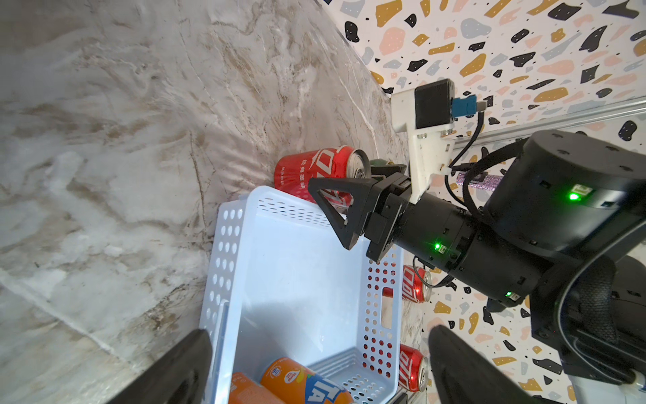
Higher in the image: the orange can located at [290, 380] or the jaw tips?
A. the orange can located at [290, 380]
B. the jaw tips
B.

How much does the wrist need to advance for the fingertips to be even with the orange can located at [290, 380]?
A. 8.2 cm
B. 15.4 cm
A.

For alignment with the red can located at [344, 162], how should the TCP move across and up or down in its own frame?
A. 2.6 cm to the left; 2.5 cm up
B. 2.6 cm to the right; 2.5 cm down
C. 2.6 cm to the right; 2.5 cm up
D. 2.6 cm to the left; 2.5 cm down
C.

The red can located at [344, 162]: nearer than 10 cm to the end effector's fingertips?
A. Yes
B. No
B.

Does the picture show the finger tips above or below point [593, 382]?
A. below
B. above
B.

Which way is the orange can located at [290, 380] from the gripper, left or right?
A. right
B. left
B.

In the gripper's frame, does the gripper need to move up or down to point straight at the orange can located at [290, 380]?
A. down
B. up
A.

